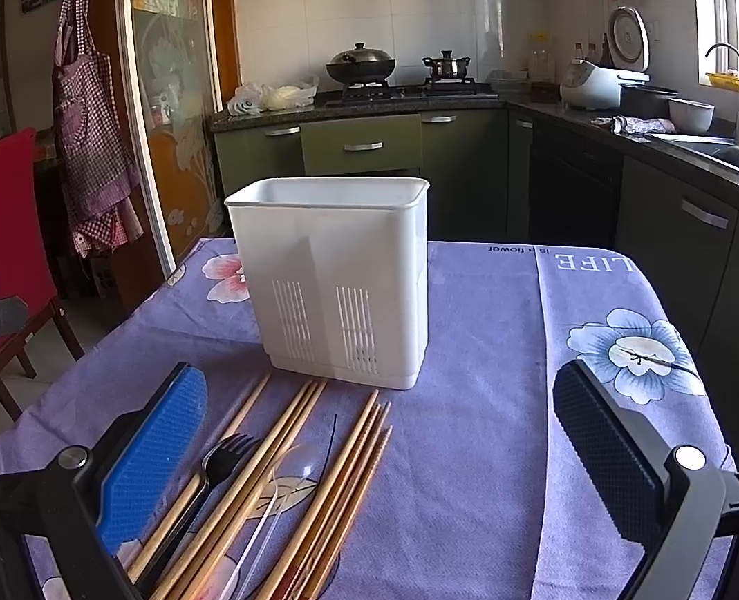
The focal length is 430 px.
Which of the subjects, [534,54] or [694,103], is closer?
[694,103]

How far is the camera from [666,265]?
737mm

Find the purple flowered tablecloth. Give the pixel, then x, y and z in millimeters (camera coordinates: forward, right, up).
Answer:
(468,452), at (277, 67, -107)

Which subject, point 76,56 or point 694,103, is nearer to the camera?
point 694,103

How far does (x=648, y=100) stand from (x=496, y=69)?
1.25 metres

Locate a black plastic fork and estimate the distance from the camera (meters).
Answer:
[222, 462], 0.278 meters

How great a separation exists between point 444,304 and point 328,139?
1.30 meters

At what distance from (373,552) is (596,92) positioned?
4.787ft

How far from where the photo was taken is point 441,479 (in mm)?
260

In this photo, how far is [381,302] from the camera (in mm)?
292

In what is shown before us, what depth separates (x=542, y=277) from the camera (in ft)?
1.54

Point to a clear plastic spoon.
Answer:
(267,514)

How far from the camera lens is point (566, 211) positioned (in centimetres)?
121.4

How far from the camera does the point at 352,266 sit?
283 millimetres

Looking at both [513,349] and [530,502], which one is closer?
[530,502]

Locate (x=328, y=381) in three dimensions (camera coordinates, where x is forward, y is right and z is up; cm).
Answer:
(35.3, -3.5, -6.9)

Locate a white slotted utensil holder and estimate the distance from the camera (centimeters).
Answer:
(340, 279), 29.2 centimeters

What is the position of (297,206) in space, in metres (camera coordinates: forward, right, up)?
(0.271, -0.047, 0.060)

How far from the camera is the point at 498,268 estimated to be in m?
0.50

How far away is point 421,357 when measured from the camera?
1.129 feet

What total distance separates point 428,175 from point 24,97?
105.95 inches
